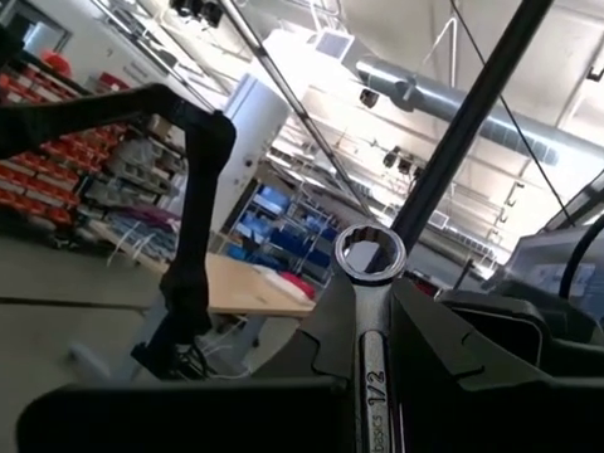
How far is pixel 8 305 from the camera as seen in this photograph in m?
2.266

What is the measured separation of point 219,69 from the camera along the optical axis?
4669 millimetres

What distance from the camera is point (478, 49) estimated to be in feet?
9.181

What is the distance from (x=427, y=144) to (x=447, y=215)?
89.5 cm

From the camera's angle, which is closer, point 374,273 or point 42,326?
point 374,273

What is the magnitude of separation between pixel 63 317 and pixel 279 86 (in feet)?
8.766

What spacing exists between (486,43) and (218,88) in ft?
9.906

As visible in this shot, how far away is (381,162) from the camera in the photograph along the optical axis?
15.945ft

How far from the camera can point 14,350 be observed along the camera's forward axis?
1944 millimetres

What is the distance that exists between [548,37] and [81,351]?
3.257 metres

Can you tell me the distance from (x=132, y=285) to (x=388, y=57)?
9.505 feet

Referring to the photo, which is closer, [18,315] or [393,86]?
[18,315]

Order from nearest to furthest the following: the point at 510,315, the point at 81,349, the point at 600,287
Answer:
1. the point at 510,315
2. the point at 600,287
3. the point at 81,349

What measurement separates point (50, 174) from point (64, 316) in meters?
1.241

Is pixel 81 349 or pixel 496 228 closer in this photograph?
pixel 81 349

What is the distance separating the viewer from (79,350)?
220.3 cm

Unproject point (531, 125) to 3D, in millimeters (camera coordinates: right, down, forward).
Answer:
(1700, -750, 2875)

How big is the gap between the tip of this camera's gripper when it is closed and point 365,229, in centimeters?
2.0

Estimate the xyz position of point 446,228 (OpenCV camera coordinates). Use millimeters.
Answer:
(1661, 22, 4567)

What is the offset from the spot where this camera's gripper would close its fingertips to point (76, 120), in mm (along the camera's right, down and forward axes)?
(-312, -157, 447)

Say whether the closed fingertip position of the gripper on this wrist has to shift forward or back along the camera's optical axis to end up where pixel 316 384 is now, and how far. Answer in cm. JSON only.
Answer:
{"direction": "back", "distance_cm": 7.2}

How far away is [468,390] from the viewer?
0.177 feet

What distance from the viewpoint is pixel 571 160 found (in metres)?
2.812

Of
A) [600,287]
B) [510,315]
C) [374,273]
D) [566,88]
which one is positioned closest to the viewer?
[374,273]

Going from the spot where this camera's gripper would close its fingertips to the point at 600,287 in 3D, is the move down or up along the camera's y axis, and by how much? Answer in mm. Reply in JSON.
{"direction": "down", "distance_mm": 110}

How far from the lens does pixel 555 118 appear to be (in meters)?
3.006

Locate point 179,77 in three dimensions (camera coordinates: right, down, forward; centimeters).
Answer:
(-134.2, -164.8, 463.5)
